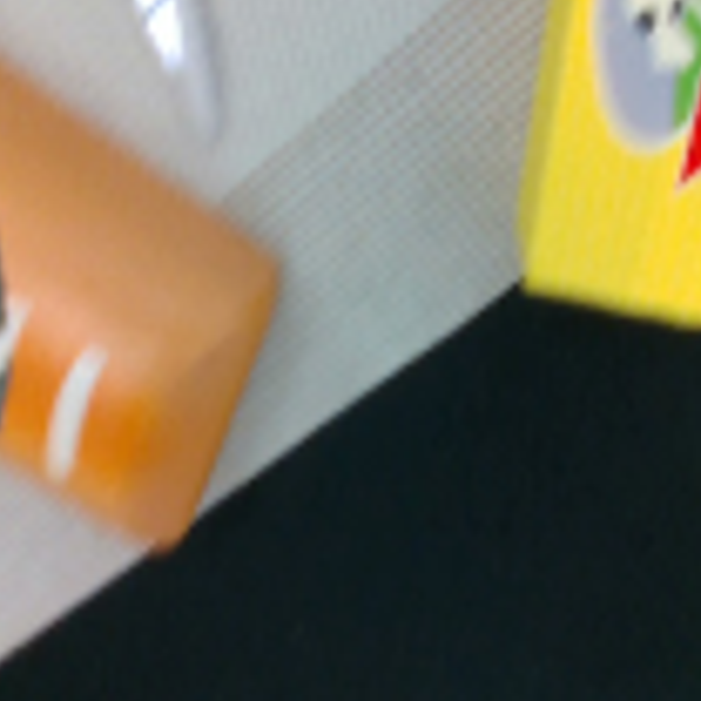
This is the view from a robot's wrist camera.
Given the packet at column 663, row 117 and point column 495, row 475, the farther one from the lens is point column 495, row 475.
In this image, point column 380, row 347 is behind point column 630, row 57 by roughly 38 mm.
The loaf at column 111, row 353 sits 146 mm from the camera.
Relative to the camera, point column 333, row 616 sits at a depth of 188 mm.
